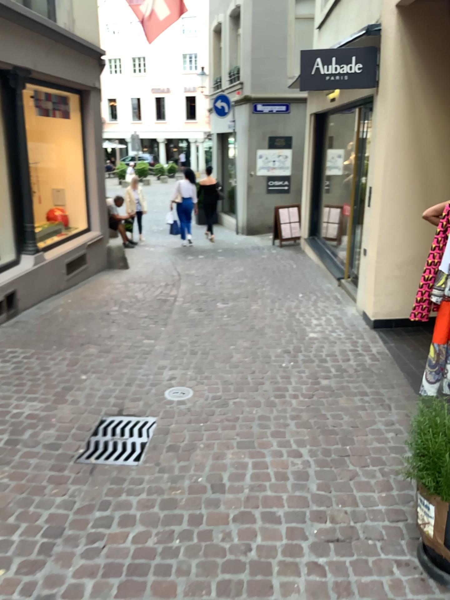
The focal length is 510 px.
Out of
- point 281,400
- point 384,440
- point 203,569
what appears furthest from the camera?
point 281,400

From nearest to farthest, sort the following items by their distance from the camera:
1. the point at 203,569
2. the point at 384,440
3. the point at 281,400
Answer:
the point at 203,569
the point at 384,440
the point at 281,400

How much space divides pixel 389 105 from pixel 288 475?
11.0 ft

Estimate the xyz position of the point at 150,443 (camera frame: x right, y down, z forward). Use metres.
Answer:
(-0.44, 0.89, 3.01)

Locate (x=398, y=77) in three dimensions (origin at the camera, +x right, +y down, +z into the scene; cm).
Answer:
(151, -187, 438)

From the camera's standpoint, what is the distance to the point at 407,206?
4648mm

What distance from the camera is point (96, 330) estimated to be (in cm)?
495

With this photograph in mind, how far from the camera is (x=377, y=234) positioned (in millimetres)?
4723

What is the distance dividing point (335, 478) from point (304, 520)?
15.0 inches

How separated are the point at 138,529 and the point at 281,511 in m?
0.66

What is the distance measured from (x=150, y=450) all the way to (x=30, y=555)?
3.05 feet

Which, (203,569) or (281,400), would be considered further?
(281,400)

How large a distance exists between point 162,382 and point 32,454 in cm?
117

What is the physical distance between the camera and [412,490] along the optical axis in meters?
2.22

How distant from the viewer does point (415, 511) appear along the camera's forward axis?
2.14 m

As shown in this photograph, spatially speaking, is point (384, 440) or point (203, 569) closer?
point (203, 569)

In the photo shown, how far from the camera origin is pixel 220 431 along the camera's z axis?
3.10 m

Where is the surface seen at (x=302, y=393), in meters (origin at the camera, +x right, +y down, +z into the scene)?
(0.55, 0.71, 3.58)

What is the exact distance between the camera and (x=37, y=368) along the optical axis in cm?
402

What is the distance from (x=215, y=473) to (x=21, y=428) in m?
1.29

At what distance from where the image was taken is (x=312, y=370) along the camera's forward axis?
398 cm

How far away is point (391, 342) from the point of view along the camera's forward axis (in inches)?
181
